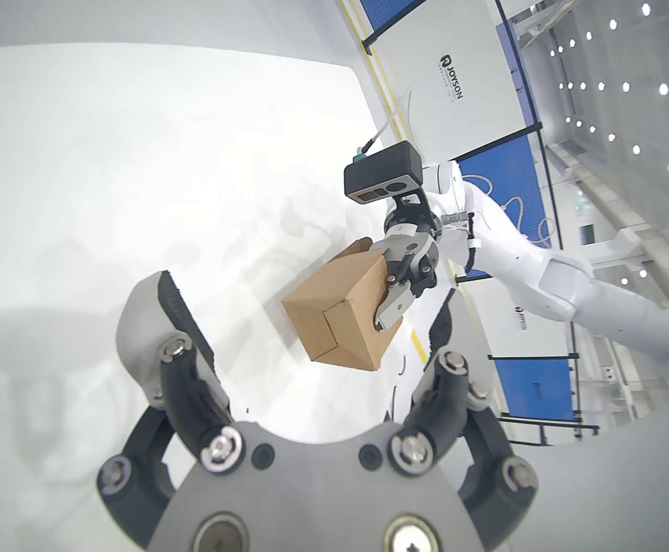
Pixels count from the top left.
**Please tell me the depth of point (123, 219) as seen from the camera. Report lengths in metres. Return JSON.**
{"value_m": 0.185}

**Which is the more faraway one, point (510, 157) or point (165, 146)? Return JSON.**
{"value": "point (510, 157)"}

**Along the viewing direction, how far away is point (356, 107) (metres)? Return JSON.**
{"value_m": 0.547}

